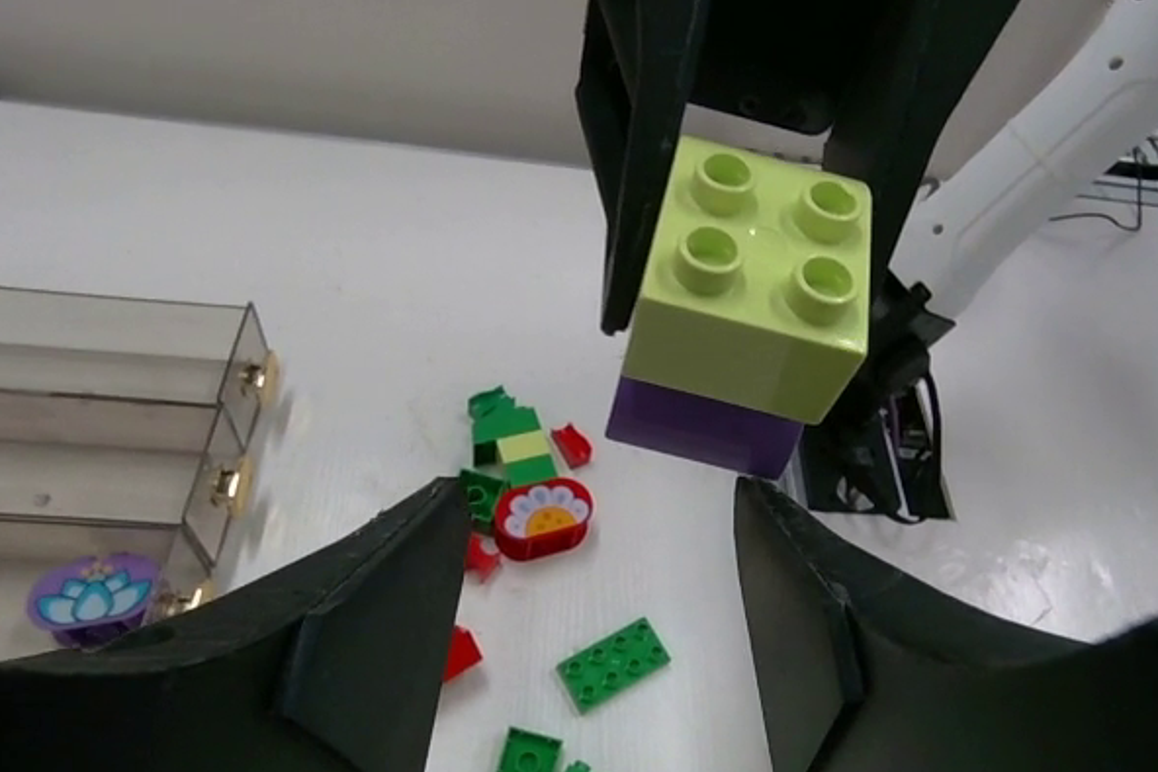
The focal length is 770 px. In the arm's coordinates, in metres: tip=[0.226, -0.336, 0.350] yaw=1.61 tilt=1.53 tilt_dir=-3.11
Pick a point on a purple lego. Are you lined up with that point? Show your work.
Purple lego: pixel (679, 423)
Going straight down, the gripper lands at: (595, 492)
Offset right in the picture: about 0.011 m
Offset up in the picture: about -0.003 m
Picture right, in the arm's axes = (cos(yaw), sin(yaw)) = (cos(1.61), sin(1.61)) = (-0.039, 0.999)
Picture up, in the arm's axes = (-sin(yaw), cos(yaw)) = (-0.999, -0.039)
Move = offset right * picture right + offset up * picture up = 0.011 * (-0.039, 0.999) + (-0.003) * (-0.999, -0.039) = (0.003, 0.011) m
Goal = tip + move = (0.226, -0.336) + (0.003, 0.011) = (0.229, -0.325) m
Distance to move = sqrt(0.003^2 + 0.011^2) = 0.011 m
Lined up (within 0.02 m)? 0.011 < 0.02, so yes
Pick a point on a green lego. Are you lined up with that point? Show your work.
Green lego: pixel (752, 300)
Going straight down, the gripper lands at: (595, 492)
Offset right in the picture: about 0.015 m
Offset up in the picture: about -0.002 m
Picture right, in the arm's axes = (cos(yaw), sin(yaw)) = (cos(1.61), sin(1.61)) = (-0.039, 0.999)
Picture up, in the arm's axes = (-sin(yaw), cos(yaw)) = (-0.999, -0.039)
Move = offset right * picture right + offset up * picture up = 0.015 * (-0.039, 0.999) + (-0.002) * (-0.999, -0.039) = (0.001, 0.015) m
Goal = tip + move = (0.226, -0.336) + (0.001, 0.015) = (0.227, -0.321) m
Distance to move = sqrt(0.001^2 + 0.015^2) = 0.015 m
Lined up (within 0.02 m)? 0.015 < 0.02, so yes
